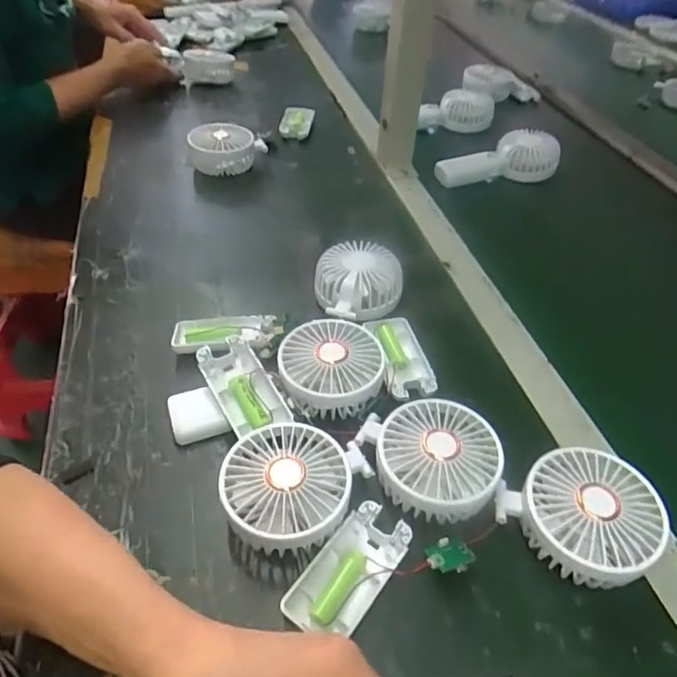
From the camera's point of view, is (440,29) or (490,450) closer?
(490,450)

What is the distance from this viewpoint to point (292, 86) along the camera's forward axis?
974mm

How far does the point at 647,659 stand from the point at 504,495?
0.398 feet

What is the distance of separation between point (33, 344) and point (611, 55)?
64.08 inches

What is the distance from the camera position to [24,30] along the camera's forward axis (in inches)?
30.58

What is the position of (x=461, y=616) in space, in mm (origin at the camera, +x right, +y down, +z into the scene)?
(79, 179, 344)

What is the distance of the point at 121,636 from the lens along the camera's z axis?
232 mm

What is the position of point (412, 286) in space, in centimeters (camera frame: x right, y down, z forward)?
(8.0, -5.6, 57.9)

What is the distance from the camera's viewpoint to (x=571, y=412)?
45.7 cm

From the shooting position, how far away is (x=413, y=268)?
0.588m

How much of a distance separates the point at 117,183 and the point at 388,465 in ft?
1.867

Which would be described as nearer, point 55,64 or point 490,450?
point 490,450

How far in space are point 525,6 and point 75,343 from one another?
1.534m

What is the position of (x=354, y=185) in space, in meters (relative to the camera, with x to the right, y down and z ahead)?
(0.022, -0.206, 0.721)

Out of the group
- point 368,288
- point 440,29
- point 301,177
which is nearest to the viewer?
point 368,288

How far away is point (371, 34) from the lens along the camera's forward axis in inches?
47.31

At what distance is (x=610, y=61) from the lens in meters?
1.208

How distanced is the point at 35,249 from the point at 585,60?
4.358 feet

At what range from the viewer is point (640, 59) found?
1.188m

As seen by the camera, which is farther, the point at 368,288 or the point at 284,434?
the point at 368,288

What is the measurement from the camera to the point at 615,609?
1.121 feet

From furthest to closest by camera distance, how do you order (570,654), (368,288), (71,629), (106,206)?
(106,206) > (368,288) > (570,654) > (71,629)

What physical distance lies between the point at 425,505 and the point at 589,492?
10.9 centimetres
